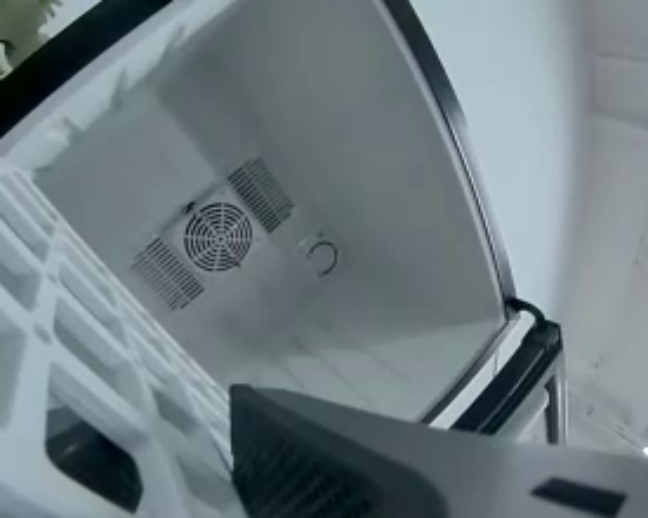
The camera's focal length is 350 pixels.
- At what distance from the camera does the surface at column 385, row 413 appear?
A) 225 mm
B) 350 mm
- B
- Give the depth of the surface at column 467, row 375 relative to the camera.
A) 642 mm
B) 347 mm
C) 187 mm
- B
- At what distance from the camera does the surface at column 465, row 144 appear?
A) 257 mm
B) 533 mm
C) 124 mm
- A
